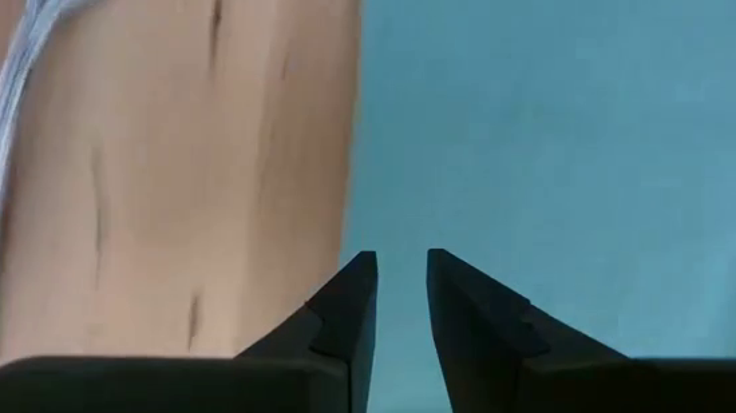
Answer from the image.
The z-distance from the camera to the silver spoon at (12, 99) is four inches.
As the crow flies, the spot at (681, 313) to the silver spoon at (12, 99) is nine inches.
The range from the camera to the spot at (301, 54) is five inches.
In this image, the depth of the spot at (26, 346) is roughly five inches.
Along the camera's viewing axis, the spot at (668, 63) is six inches out.
